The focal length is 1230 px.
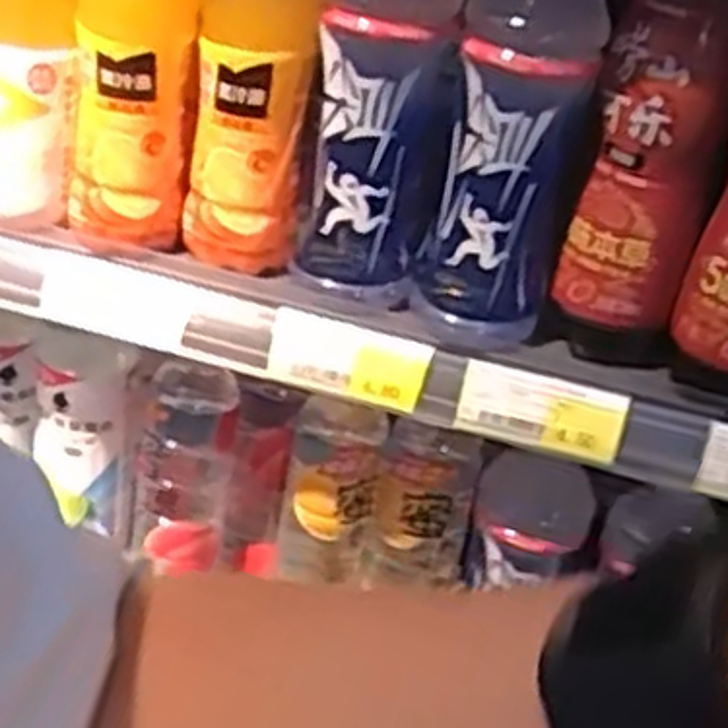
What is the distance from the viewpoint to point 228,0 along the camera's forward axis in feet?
2.077

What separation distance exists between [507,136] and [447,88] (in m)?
0.096

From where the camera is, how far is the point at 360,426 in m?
0.799

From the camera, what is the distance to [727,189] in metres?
0.597

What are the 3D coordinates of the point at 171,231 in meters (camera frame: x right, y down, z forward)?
(-0.109, -0.075, 0.699)

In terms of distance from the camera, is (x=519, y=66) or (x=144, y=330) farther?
(x=144, y=330)

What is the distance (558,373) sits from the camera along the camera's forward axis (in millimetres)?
654

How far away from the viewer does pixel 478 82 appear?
0.608m

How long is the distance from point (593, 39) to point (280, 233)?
0.656 feet

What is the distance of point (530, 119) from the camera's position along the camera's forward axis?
600 millimetres

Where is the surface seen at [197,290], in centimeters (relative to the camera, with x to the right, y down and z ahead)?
(-9.2, -4.1, 68.0)

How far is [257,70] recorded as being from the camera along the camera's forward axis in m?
0.635

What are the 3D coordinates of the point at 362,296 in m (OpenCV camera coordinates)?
(-0.001, -0.037, 0.677)

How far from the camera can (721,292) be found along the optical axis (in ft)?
2.008

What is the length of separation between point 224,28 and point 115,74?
6.2cm

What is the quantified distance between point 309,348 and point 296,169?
0.329ft

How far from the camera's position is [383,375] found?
26.01 inches

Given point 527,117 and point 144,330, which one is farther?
point 144,330

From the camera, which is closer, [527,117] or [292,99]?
[527,117]

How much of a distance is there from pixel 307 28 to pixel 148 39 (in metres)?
0.082

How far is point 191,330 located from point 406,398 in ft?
0.410
